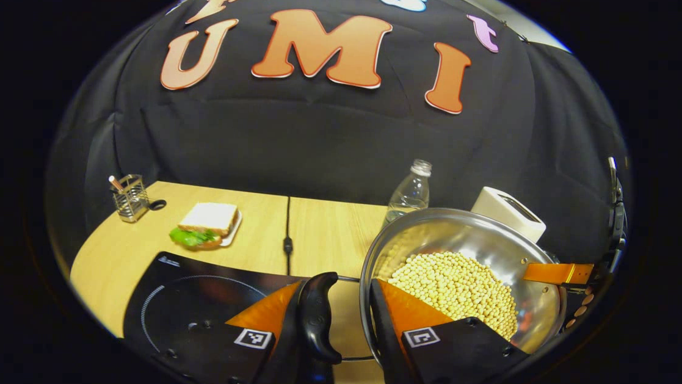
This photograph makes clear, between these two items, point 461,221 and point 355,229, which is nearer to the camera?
point 461,221

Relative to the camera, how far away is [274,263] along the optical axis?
308 mm

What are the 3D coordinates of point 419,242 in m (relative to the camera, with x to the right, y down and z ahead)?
(0.099, 0.072, 0.225)

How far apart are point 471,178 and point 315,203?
0.522 meters

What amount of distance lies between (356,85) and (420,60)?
0.723 ft

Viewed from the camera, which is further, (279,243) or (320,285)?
(279,243)

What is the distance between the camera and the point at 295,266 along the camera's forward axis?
1.033 ft

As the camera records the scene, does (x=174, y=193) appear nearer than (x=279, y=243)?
No

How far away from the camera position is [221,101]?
41.6 centimetres

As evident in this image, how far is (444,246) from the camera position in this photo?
0.235 m

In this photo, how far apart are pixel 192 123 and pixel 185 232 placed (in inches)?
15.50

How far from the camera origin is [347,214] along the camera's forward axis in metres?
0.509

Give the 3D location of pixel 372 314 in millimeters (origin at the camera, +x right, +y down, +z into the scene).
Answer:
(20, 88, 100)

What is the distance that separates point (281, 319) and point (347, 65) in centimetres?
56.1

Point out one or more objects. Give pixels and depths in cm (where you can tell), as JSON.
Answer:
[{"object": "pot", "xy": [464, 265], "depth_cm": 21.4}, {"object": "induction cooktop", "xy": [201, 302]}]

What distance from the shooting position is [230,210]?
0.374 metres

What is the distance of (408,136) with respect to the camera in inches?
20.30

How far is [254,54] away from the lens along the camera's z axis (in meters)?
0.358
